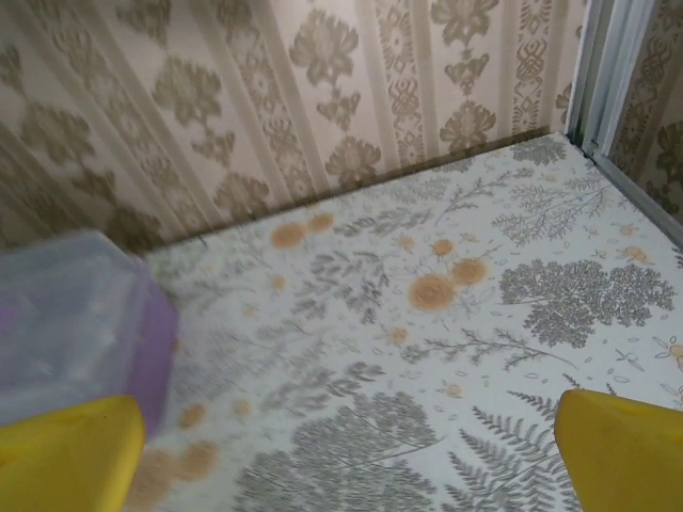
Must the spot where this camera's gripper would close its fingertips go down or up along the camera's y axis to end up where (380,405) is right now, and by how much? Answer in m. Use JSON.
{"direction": "down", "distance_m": 0.082}

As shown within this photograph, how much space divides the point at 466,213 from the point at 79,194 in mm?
430

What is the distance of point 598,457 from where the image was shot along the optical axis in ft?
0.261

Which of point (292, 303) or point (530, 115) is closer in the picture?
point (292, 303)

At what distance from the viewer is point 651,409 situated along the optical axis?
79mm

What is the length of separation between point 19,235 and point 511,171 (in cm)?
57.9

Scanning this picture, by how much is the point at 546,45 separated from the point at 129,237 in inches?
20.93

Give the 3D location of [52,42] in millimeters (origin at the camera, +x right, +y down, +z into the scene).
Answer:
(-255, -186, 359)

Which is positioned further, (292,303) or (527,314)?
(292,303)

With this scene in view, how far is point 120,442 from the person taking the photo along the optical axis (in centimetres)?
8.5

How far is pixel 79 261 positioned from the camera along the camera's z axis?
34.3cm

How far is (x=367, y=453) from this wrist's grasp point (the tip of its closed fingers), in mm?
238

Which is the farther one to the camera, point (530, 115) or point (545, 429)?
point (530, 115)

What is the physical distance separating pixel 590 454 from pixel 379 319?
0.297m

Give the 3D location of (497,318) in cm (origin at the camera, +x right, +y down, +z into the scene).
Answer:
(13.0, 5.3, 35.2)

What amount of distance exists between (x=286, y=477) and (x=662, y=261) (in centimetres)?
35.5

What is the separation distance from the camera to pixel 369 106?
1.488ft

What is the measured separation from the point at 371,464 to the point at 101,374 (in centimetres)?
20.7

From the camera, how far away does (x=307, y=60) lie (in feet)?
1.340

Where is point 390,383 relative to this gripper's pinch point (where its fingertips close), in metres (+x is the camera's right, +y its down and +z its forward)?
(0.035, 0.068, 0.243)

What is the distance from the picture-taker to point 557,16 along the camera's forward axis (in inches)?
16.53

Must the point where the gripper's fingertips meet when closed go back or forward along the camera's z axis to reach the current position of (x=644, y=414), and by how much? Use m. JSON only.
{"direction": "back", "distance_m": 0.018}

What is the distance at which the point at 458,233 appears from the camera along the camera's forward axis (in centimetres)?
42.4

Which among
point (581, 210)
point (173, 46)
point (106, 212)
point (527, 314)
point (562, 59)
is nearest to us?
point (527, 314)

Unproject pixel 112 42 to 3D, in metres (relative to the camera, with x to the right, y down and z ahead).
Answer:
(-0.207, -0.190, 0.367)

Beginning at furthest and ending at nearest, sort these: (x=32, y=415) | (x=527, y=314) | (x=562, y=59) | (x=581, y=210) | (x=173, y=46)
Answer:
1. (x=562, y=59)
2. (x=581, y=210)
3. (x=173, y=46)
4. (x=527, y=314)
5. (x=32, y=415)

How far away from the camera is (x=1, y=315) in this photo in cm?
30.1
